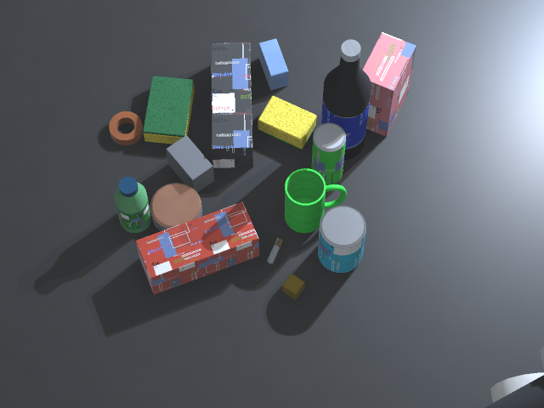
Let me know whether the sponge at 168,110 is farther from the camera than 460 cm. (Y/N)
N
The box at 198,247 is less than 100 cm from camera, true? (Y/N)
N
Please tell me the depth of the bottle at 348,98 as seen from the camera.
217 cm
